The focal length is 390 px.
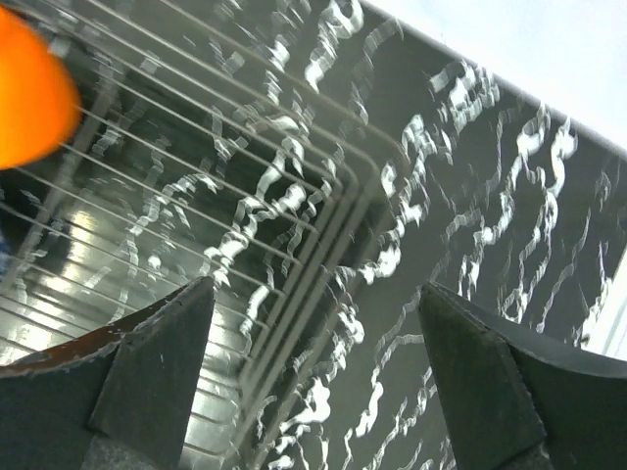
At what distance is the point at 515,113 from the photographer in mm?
375

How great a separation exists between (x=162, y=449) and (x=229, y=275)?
235 millimetres

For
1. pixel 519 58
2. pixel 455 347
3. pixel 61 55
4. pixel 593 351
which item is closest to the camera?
pixel 455 347

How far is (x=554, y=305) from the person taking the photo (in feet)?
1.308

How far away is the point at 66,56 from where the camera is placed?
29.8cm

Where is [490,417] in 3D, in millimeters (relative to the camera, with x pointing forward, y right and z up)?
(88, 40, -41)

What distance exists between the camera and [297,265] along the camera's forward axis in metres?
0.344

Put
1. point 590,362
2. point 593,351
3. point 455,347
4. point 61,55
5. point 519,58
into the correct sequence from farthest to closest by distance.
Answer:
point 593,351 > point 519,58 > point 61,55 > point 455,347 > point 590,362

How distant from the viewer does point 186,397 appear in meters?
0.121

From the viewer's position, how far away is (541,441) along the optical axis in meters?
0.068

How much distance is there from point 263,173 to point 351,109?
9.9 cm

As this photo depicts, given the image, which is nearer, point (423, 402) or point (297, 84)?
point (297, 84)

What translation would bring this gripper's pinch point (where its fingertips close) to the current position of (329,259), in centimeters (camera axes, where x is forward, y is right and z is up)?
(20.0, 1.3, 0.0)

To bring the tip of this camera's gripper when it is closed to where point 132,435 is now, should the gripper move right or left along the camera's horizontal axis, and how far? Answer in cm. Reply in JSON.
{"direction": "left", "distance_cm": 4.0}

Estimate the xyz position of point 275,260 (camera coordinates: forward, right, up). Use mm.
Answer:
(340, -37, -19)

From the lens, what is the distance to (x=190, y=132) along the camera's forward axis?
0.320 metres

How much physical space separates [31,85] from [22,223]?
0.438 feet

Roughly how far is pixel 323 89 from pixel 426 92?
0.322 feet

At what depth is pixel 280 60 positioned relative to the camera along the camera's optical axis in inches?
12.96

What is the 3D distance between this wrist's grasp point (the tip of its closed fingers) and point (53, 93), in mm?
206

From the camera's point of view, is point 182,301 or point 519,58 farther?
point 519,58

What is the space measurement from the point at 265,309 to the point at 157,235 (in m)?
0.112

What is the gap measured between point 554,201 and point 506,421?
0.378 m

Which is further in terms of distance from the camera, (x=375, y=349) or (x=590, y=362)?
(x=375, y=349)

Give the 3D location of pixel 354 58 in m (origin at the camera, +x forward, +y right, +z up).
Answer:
(0.341, 0.033, 0.162)

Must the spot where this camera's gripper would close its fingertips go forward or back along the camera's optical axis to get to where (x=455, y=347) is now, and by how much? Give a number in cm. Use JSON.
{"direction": "back", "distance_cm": 3.9}

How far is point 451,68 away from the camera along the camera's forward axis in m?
0.359
